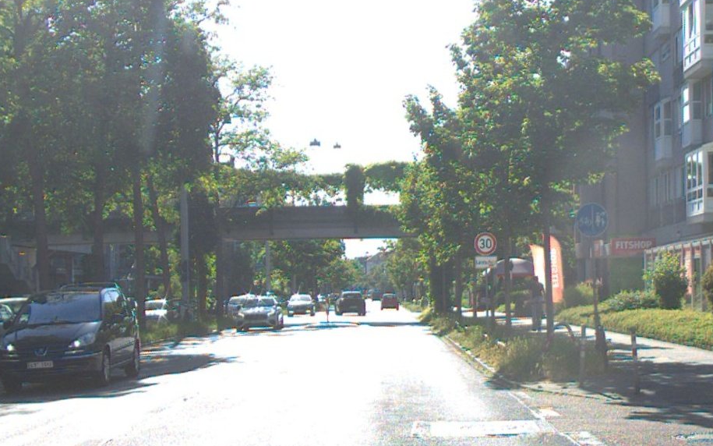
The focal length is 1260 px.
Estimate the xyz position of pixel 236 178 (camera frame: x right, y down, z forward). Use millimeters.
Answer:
(-6059, -2119, 64404)

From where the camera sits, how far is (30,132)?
34.4 metres

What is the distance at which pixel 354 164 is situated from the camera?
7201cm

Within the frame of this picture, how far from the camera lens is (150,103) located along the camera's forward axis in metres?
39.5

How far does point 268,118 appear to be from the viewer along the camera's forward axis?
6960 centimetres

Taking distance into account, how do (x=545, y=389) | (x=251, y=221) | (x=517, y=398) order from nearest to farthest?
(x=517, y=398) → (x=545, y=389) → (x=251, y=221)

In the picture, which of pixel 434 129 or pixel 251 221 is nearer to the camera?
pixel 434 129

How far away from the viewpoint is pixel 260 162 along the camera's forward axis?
6620 cm

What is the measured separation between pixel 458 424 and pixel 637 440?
2.38 meters

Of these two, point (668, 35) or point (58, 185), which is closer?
point (58, 185)

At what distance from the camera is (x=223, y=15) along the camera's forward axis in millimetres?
46597

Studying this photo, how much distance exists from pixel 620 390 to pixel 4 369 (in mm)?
14149

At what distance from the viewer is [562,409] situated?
15.5 m

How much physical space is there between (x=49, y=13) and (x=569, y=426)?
2345 cm

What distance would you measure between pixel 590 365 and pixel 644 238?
35077 mm

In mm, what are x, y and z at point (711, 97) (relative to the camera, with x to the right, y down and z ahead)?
(14083, -4768, 49623)

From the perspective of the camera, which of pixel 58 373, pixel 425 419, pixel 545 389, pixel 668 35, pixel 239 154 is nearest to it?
pixel 425 419

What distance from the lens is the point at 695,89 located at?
52.1 metres

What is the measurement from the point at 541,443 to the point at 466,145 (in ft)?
55.4

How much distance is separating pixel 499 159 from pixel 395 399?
11715 millimetres

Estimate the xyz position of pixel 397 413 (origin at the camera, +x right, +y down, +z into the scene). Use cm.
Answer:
(51, 225, 1548)

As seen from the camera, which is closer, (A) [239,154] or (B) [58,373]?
(B) [58,373]

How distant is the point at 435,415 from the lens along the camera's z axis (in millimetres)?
15011
